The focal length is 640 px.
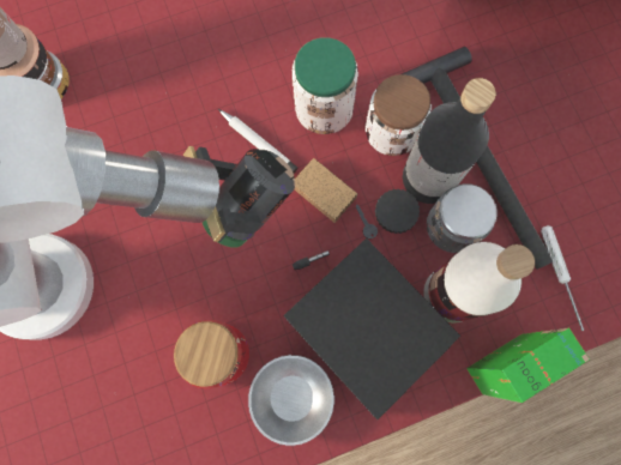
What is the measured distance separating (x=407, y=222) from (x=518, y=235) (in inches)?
6.01

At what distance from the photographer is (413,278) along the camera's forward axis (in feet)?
2.881

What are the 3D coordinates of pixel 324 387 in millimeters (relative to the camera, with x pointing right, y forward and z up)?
(18, 835, -197)

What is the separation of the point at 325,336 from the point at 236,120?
34.0 centimetres

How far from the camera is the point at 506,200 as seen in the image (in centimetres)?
87.3

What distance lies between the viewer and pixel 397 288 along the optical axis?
2.547 feet

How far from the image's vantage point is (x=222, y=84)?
93.7 cm

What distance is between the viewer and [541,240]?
86.6cm

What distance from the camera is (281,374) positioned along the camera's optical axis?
2.788 feet

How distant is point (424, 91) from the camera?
808 millimetres

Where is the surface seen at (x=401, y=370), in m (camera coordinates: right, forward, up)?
(0.105, 0.758, -0.160)

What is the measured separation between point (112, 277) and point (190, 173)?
30.0 cm

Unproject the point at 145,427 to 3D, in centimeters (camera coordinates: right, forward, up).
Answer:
(-21.1, 84.7, -24.8)

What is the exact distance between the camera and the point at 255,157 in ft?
2.308

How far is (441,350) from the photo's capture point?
76.2 centimetres

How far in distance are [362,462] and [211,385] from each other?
35.50 inches
